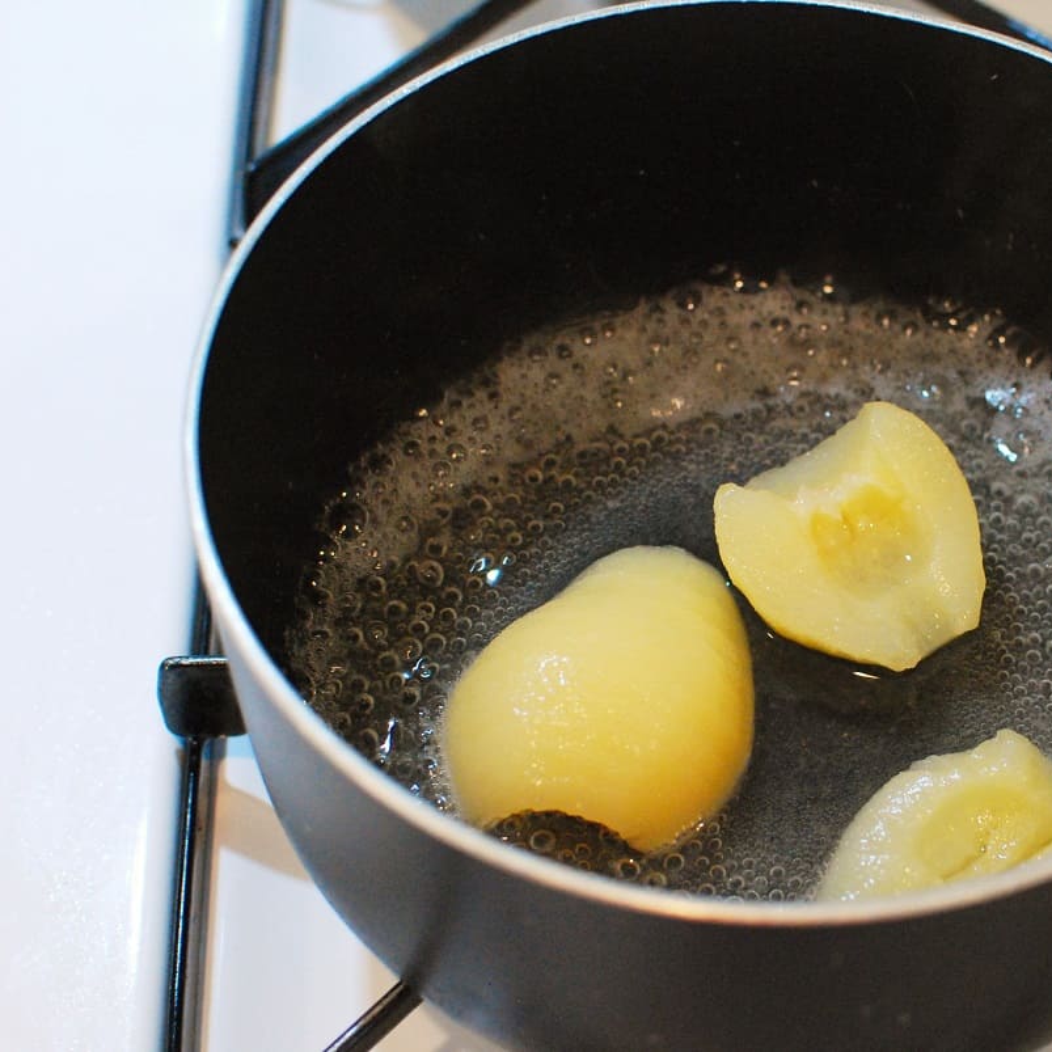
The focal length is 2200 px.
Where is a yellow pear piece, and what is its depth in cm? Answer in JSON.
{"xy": [608, 701], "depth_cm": 34.0}
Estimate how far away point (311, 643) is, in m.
0.375
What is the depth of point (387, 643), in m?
0.378
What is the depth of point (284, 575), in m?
0.374
